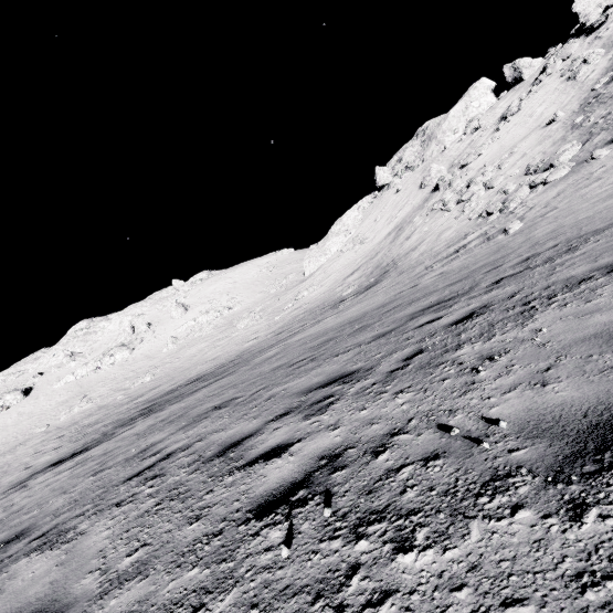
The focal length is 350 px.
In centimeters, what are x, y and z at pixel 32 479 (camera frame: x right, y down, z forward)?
(-1185, 750, 1541)

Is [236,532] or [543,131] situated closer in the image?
[236,532]

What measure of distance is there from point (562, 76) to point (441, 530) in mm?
38073

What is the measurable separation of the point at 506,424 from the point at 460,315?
4072mm

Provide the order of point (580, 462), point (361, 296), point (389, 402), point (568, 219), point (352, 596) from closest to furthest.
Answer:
1. point (352, 596)
2. point (580, 462)
3. point (389, 402)
4. point (568, 219)
5. point (361, 296)

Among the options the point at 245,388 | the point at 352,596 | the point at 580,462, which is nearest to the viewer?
the point at 352,596

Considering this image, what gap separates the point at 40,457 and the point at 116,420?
5853mm

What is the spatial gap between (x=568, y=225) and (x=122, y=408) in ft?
114

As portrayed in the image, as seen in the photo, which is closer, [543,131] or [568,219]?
[568,219]

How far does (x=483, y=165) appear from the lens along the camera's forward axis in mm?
29416

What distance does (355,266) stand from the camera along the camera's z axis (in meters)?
37.2

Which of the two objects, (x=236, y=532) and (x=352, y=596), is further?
(x=236, y=532)

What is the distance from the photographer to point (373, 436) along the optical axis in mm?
3087

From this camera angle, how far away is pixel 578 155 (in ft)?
61.3

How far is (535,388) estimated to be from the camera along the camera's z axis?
260cm

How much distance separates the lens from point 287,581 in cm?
188

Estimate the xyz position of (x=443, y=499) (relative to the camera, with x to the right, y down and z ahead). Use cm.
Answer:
(74, 105, 192)

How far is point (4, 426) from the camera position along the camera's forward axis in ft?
146

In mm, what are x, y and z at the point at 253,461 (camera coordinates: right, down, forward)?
(-579, 1687, 3874)

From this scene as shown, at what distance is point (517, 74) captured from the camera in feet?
121

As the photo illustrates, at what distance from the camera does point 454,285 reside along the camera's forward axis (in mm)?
9945

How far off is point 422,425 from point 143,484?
165 inches

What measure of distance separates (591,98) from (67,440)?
44141 millimetres
